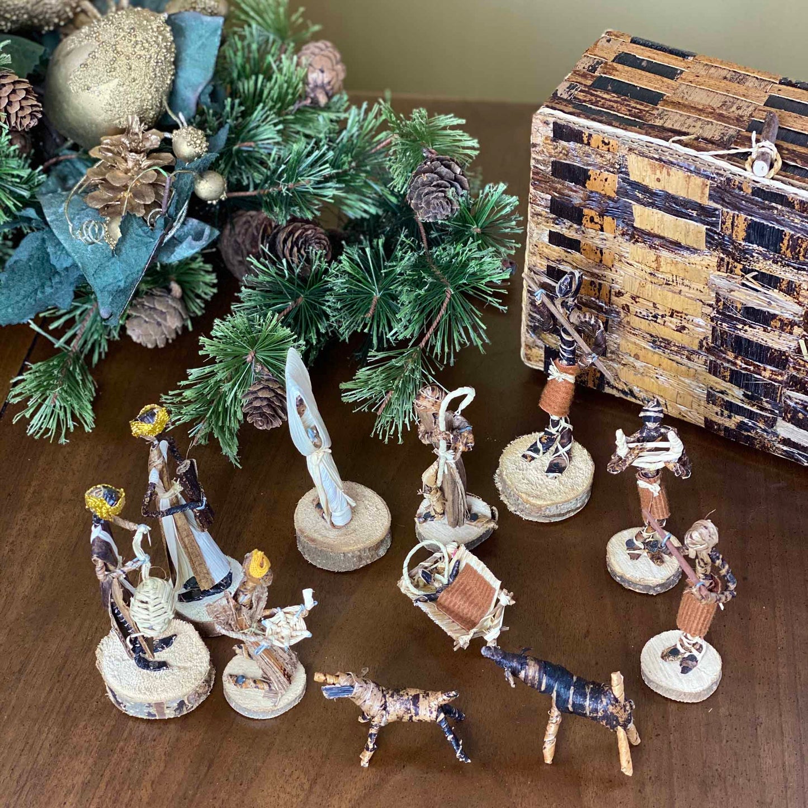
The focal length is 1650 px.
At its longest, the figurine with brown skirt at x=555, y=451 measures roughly 0.107 meters.
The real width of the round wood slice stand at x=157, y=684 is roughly 0.043 meters.
